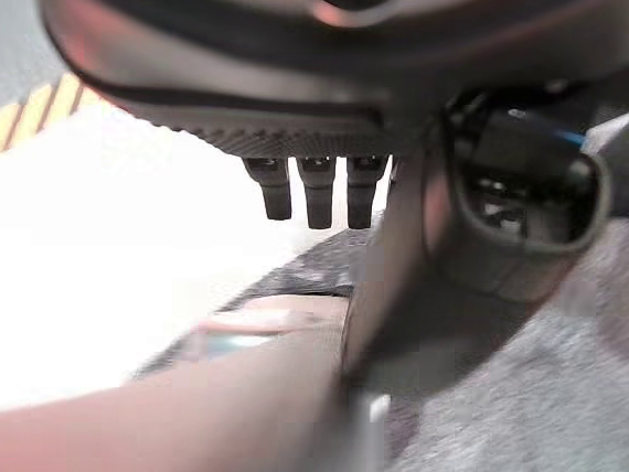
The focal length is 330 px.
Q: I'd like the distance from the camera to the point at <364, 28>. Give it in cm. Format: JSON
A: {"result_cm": 4.6}
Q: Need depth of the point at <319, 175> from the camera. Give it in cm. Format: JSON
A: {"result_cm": 15.0}
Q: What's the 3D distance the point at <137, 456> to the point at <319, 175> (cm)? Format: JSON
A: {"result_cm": 11.4}
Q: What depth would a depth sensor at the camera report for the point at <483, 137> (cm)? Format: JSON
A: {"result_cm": 5.3}
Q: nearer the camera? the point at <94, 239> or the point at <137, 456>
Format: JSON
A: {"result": "point at <137, 456>"}
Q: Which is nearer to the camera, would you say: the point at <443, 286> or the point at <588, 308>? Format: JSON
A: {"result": "point at <443, 286>"}
